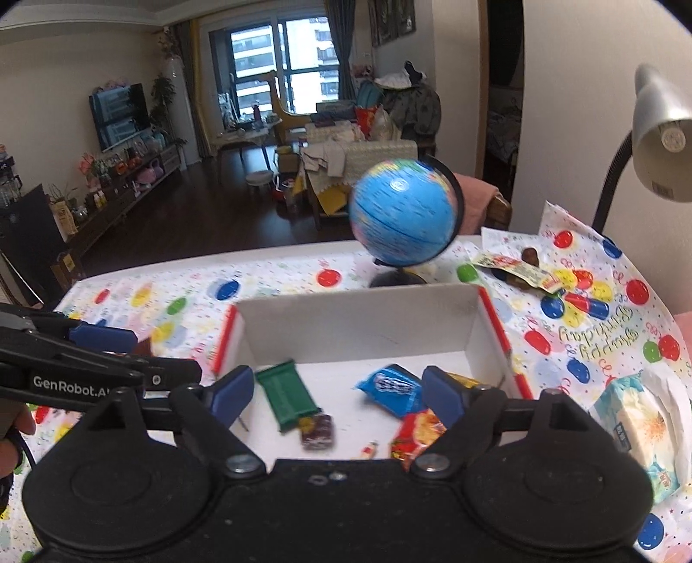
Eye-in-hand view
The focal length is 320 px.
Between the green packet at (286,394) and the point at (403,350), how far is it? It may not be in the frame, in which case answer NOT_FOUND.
0.153 m
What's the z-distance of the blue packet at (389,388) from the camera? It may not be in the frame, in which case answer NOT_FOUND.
0.324 m
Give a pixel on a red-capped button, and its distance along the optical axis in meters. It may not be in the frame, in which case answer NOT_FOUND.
NOT_FOUND
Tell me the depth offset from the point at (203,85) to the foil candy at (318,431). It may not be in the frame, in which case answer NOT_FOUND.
-3.422 m
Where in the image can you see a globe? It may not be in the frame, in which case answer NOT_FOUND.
(402,217)
